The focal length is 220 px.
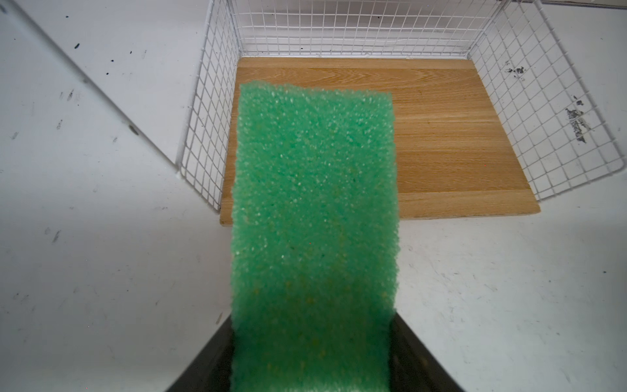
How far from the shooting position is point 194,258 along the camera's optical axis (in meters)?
0.188

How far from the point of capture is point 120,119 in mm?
236

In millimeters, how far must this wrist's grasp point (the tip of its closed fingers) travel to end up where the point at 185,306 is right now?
133

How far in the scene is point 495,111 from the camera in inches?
9.69

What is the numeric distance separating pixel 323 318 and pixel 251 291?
27 millimetres

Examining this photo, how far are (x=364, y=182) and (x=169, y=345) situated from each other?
0.612ft

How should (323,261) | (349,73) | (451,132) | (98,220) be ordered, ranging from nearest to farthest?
1. (323,261)
2. (98,220)
3. (451,132)
4. (349,73)

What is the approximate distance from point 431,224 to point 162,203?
25.4 centimetres

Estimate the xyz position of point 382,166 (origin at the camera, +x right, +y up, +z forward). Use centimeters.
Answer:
(3.0, 1.0, 9.3)

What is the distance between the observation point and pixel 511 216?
0.217 m

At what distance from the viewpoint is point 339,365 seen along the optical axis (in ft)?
0.253

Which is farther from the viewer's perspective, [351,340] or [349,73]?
[349,73]

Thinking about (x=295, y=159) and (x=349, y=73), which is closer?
(x=295, y=159)

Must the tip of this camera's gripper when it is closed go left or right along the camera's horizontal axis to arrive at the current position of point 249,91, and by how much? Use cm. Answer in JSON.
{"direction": "left", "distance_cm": 2.5}

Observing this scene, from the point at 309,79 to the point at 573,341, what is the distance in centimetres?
32.6

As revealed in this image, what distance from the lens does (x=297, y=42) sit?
0.293 m

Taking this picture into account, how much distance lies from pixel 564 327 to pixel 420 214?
143mm

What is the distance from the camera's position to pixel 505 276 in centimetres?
19.6

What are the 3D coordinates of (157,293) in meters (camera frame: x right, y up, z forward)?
(-0.125, -0.077, 0.178)

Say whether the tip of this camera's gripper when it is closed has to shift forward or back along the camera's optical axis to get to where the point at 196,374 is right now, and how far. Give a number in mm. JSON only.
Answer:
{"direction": "back", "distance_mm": 32}

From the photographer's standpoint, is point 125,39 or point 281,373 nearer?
point 281,373

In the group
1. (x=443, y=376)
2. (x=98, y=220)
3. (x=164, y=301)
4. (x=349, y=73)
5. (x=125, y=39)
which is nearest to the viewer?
(x=443, y=376)

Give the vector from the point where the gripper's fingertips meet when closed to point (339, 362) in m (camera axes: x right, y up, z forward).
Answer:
(0.010, -0.005, -0.017)

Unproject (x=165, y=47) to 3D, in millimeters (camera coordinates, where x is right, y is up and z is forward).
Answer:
(-184, 169, 277)

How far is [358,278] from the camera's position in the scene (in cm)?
8.4

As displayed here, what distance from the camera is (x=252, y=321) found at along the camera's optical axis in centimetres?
7.6

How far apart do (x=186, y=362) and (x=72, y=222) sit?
15.5 cm
